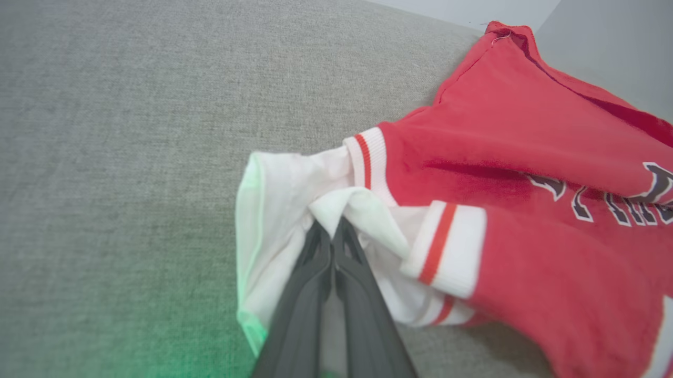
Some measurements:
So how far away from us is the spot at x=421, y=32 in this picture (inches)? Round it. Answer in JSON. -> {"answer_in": 8}
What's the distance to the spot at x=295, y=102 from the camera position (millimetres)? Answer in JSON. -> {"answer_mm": 130}
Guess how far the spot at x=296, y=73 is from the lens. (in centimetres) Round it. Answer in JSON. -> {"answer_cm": 14}
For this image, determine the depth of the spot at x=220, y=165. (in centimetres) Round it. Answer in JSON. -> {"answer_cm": 10}
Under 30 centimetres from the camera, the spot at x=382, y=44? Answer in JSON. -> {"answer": true}
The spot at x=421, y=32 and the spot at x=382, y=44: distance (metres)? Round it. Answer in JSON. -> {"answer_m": 0.05}
